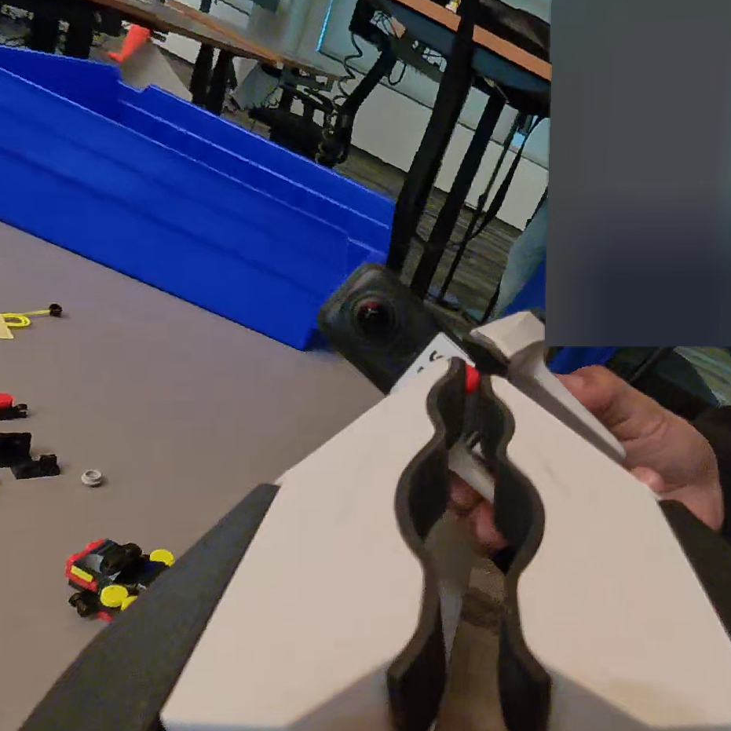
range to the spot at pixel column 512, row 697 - 0.071 m
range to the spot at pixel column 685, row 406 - 1.615 m
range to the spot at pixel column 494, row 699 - 0.260 m
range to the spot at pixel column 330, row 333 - 0.307 m
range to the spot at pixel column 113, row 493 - 0.302 m
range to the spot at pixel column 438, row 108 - 1.680 m
